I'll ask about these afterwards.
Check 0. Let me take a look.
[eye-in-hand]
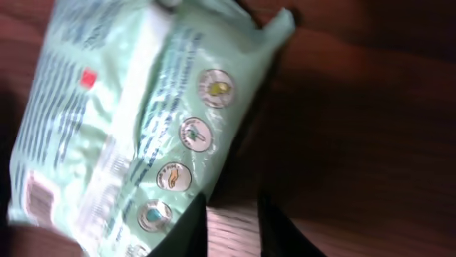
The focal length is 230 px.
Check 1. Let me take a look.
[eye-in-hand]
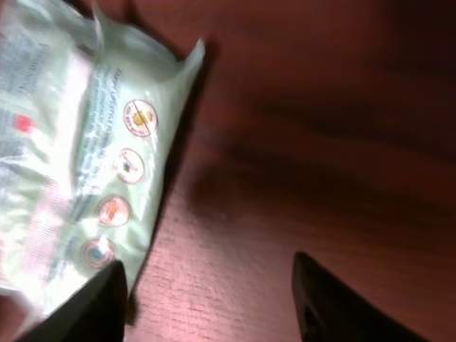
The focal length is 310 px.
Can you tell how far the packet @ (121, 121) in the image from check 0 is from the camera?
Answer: 3.3in
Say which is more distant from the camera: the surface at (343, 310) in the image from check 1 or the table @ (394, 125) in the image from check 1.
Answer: the table @ (394, 125) in the image from check 1
